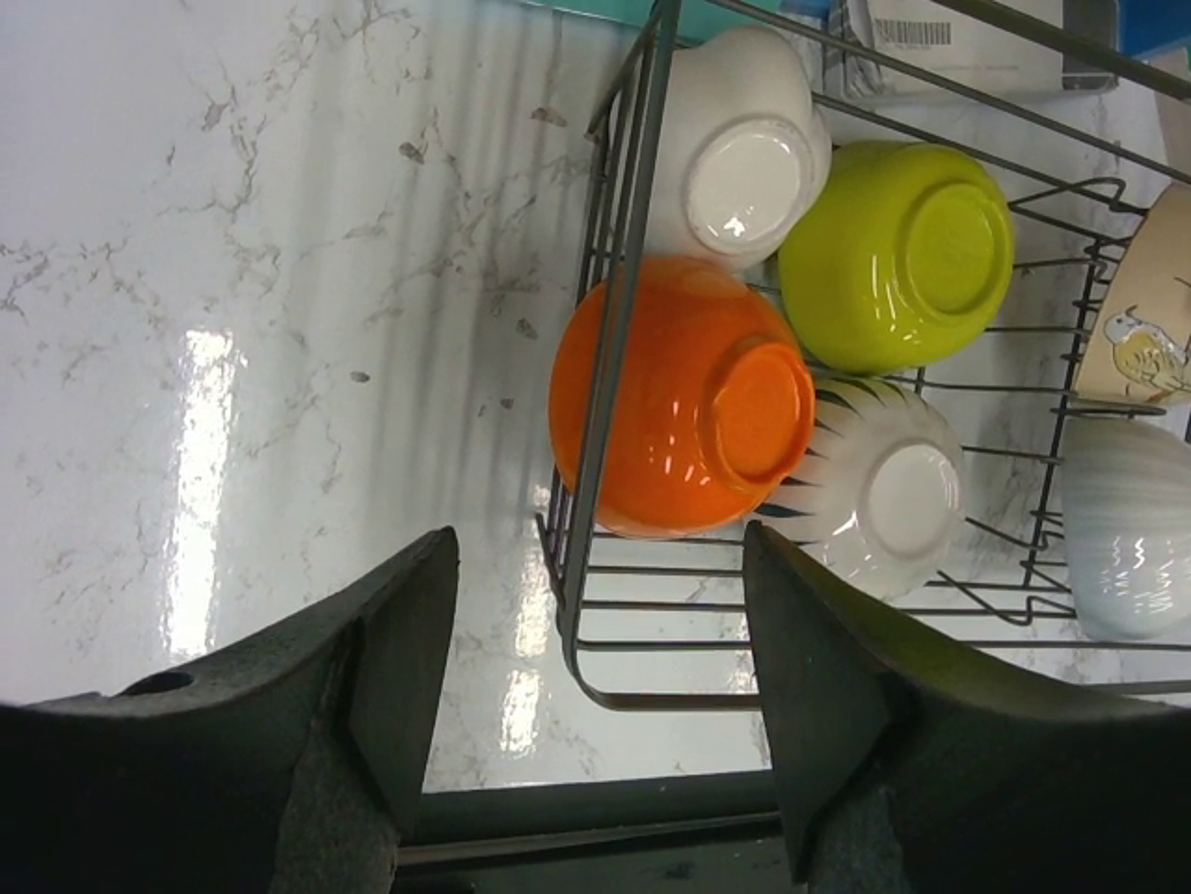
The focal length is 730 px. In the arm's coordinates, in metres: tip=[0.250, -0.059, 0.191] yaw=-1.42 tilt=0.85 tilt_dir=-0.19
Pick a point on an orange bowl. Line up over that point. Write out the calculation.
Orange bowl: at (680, 399)
Going straight down, the gripper lands at: (454, 456)
Offset right in the picture ≈ 0.062 m
Offset up in the picture ≈ 0.026 m
Picture right, in the arm's axes = (cos(yaw), sin(yaw)) = (cos(-1.42), sin(-1.42)) = (0.150, -0.989)
Picture up, in the arm's axes = (-sin(yaw), cos(yaw)) = (0.989, 0.150)
Move = offset right · picture right + offset up · picture up = 0.062 · (0.150, -0.989) + 0.026 · (0.989, 0.150) = (0.035, -0.057) m
New position = tip + move = (0.250, -0.059) + (0.035, -0.057) = (0.285, -0.116) m
Distance to move = √(0.035² + (-0.057)²) = 0.067 m
Lined up already (within 0.02 m)? 0.067 ≥ 0.02, so no
